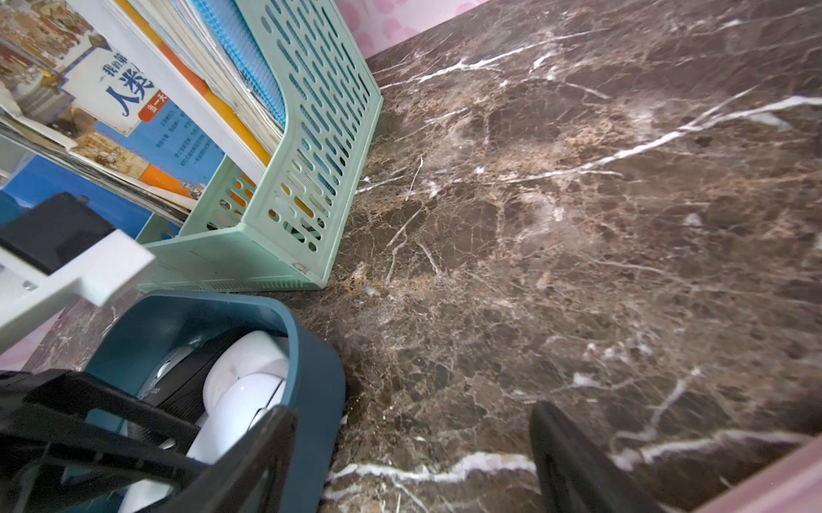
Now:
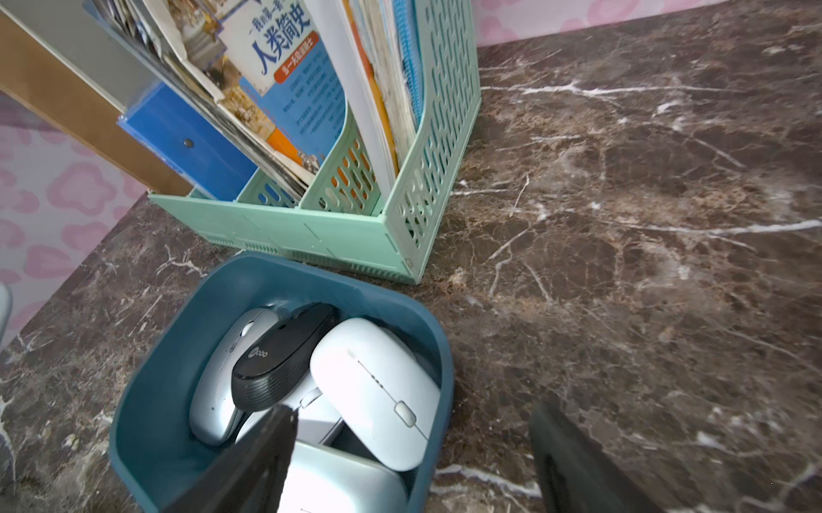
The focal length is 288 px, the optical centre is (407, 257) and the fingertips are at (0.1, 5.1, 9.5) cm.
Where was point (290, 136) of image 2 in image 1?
[169, 170]
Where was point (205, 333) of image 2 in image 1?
[129, 382]
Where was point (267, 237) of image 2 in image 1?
[181, 275]
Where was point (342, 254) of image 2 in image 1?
[245, 274]
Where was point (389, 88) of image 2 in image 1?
[233, 99]
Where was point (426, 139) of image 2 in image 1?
[298, 142]
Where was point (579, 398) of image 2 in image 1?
[465, 365]
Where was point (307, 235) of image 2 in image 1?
[203, 262]
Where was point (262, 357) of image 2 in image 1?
[154, 394]
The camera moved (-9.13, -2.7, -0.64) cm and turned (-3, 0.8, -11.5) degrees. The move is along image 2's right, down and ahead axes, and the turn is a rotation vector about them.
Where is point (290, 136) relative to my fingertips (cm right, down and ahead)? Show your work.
Same point in image 1: (169, 170)
Lens distortion: small
With the camera's turn undone = (169, 170) rotated by (3, -0.8, 11.5) degrees = (181, 104)
Shift in x = 181 - 290 = -109 px
Pixels from centre = 181 - 407 = -226 px
Depth = (focal length × move right - pixels from centre × move ahead) / shift = (288 × (-9.13) - (-226) × (-0.64)) / (-109) = (-2629.44 - 144.64) / (-109) = -2774.08 / (-109) = 25.5 cm
Right of the camera ≈ -10.4 cm
Down from the camera ≈ -10.0 cm
Offset = (right, down, depth) - fingertips = (-10.4, -10.0, 25.5) - (0.1, 5.1, 9.5) = (-10.5, -15.1, 16.0) cm
Between the fingers? no
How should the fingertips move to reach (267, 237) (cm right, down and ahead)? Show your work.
Same point in image 1: (181, 275)
Lens distortion: small
With the camera's turn undone = (181, 275) rotated by (3, -0.8, 11.5) degrees = (176, 214)
Shift in x = 176 - 267 = -91 px
Pixels from centre = 176 - 407 = -231 px
Depth = (focal length × move right - pixels from centre × move ahead) / shift = (288 × (-9.13) - (-231) × (-0.64)) / (-91) = (-2629.44 - 147.84) / (-91) = -2777.28 / (-91) = 30.5 cm
Right of the camera ≈ -14.9 cm
Down from the camera ≈ -1.9 cm
Offset = (right, down, depth) - fingertips = (-14.9, -1.9, 30.5) - (0.1, 5.1, 9.5) = (-15.0, -7.0, 21.0) cm
Between the fingers? no
